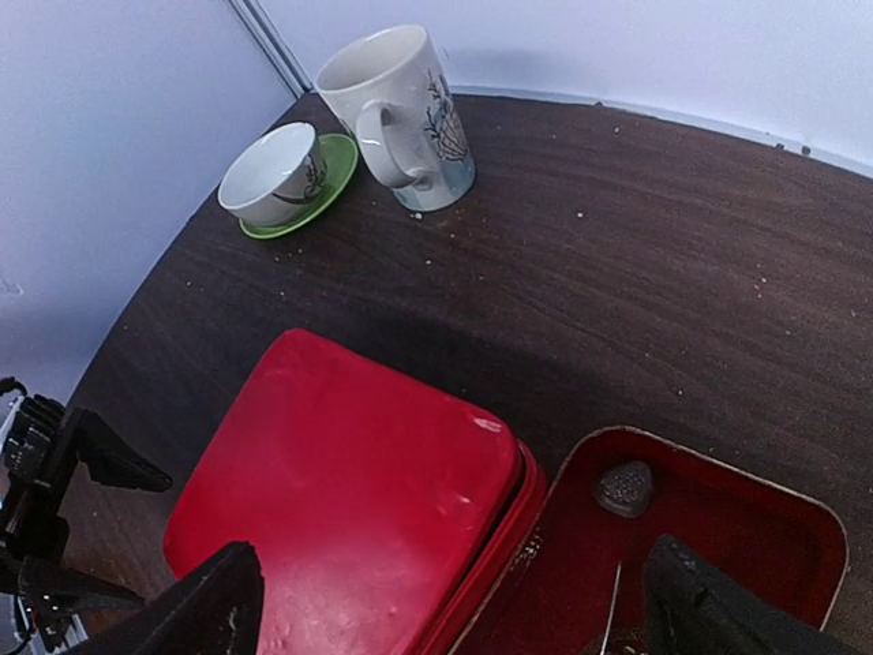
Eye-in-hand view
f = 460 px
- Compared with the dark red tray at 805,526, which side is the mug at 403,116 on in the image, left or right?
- Left
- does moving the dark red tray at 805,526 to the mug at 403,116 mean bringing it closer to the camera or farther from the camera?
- Farther
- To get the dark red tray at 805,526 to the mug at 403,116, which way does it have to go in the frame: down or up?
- Up
